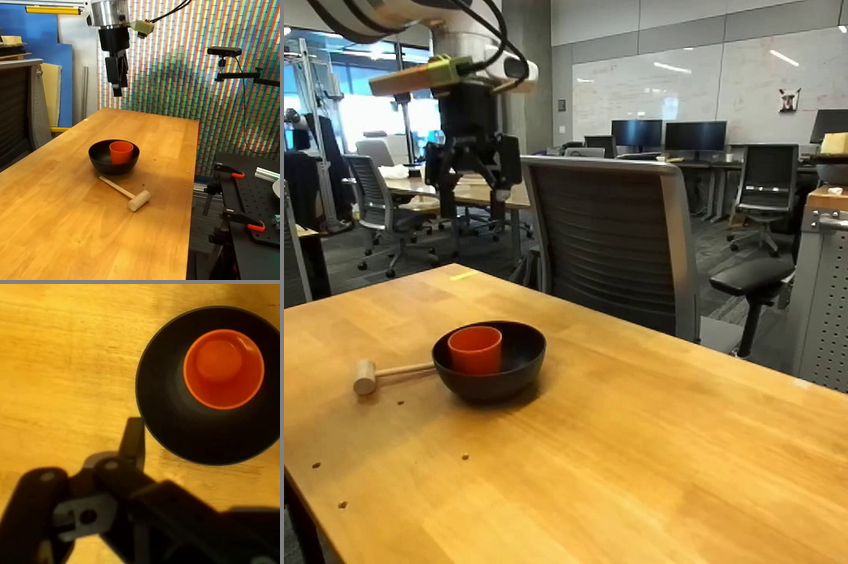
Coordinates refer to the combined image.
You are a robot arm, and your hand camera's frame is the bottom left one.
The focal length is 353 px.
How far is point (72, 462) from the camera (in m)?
0.475
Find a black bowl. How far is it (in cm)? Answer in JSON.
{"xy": [202, 434], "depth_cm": 43.0}
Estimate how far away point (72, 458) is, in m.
0.473
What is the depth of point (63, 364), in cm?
44.4
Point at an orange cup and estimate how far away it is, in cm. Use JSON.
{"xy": [219, 362], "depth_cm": 42.7}
